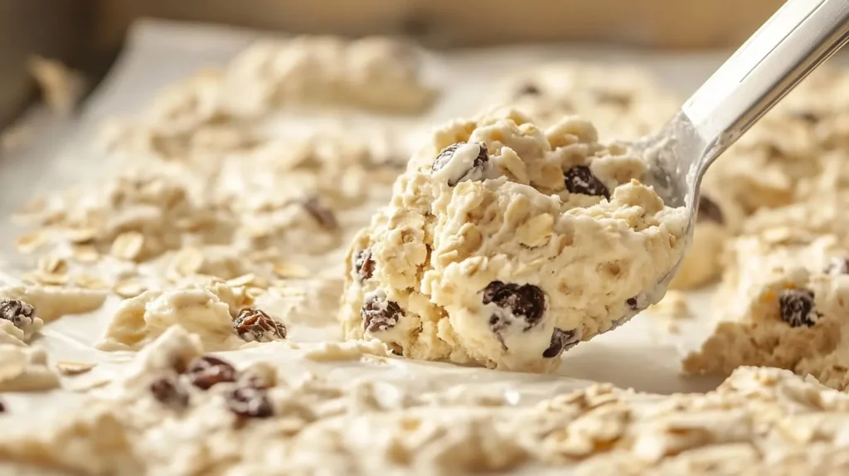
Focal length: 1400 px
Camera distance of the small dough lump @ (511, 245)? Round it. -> 0.25 m
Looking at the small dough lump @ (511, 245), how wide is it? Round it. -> 0.06 m
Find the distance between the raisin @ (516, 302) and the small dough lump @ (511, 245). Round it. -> 0.01 m
